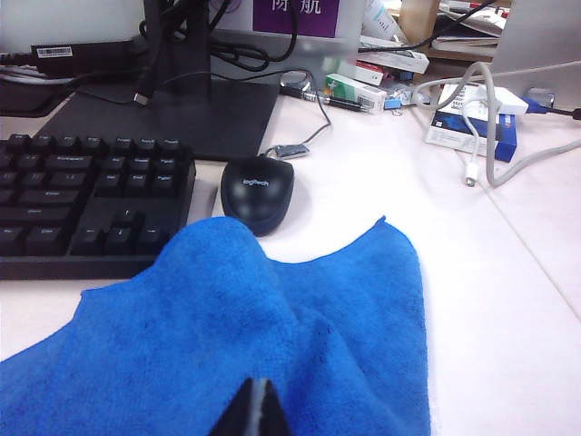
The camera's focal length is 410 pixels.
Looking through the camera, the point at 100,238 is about 27.0 cm away.
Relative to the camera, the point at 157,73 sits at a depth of 50.4 cm.
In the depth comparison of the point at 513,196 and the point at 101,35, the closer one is the point at 513,196.
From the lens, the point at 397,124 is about 53.1 cm away.
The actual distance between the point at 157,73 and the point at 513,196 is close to 42.5 cm.
